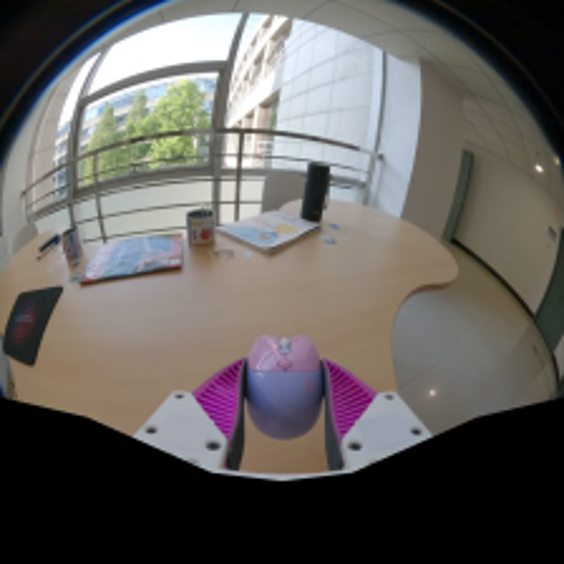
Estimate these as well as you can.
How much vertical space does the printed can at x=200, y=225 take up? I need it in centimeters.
I'd say 8.6 centimetres.
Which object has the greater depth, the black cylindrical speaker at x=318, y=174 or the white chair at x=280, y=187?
the white chair
